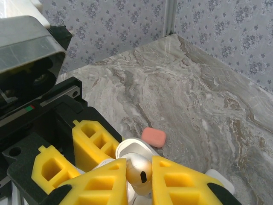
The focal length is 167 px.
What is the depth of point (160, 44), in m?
0.723
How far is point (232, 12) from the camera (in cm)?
53.6
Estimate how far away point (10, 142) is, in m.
0.102
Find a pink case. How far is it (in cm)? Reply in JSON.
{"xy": [153, 137], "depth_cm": 40.8}
